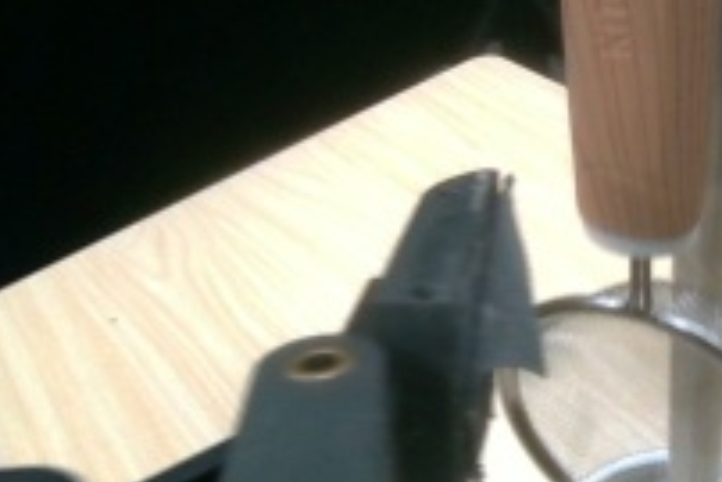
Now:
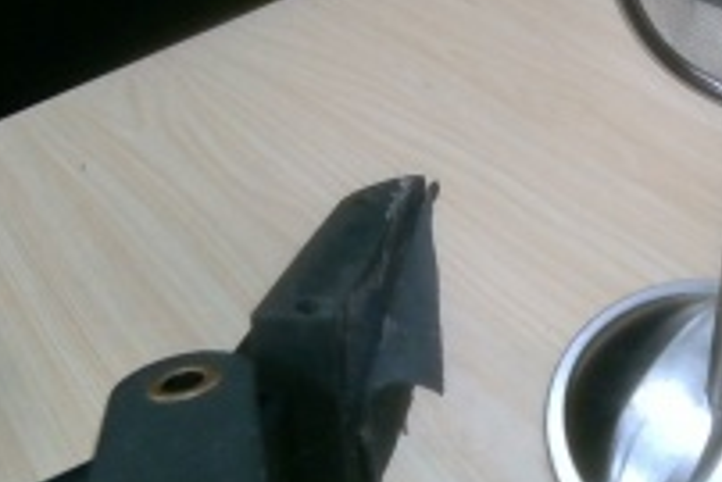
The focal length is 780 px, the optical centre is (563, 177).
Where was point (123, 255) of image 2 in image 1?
[146, 413]
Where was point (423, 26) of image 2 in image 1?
[428, 172]
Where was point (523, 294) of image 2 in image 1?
[508, 460]
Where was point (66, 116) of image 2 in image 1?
[100, 266]
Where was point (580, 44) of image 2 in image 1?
[573, 192]
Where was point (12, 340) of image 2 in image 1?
out of view
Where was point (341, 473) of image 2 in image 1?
on the gripper
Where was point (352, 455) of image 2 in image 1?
on the gripper
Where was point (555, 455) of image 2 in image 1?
out of view
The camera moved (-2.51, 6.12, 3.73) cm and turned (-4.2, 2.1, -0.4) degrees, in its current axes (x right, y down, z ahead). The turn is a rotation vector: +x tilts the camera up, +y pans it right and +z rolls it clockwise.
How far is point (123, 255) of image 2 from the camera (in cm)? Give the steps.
Same point in image 1: (146, 413)
Lens distortion: small
Without the rotation = (146, 413) rotated by (4.2, -2.1, 0.4) degrees = (116, 353)
Disparity in y = 353 − 255 = 98 px
Pixels from centre = 353 − 177 = 176 px
Depth = (focal length × move down − pixels from centre × move ahead) ÷ disparity = (780 × 6.12 − 176 × 3.73) ÷ 98 = (4773.6 − 656.48) ÷ 98 = 4117.12 ÷ 98 = 42.0 cm
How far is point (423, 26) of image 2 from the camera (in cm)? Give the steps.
Same point in image 1: (428, 172)
Lens distortion: small
Without the rotation = (428, 172) rotated by (4.2, -2.1, 0.4) degrees = (398, 113)
Disparity in y = 113 − 26 = 87 px
Pixels from centre = 113 − 177 = -64 px
Depth = (focal length × move down − pixels from centre × move ahead) ÷ disparity = (780 × 6.12 − (-64) × 3.73) ÷ 87 = (4773.6 − (-238.72)) ÷ 87 = 5012.32 ÷ 87 = 57.6 cm
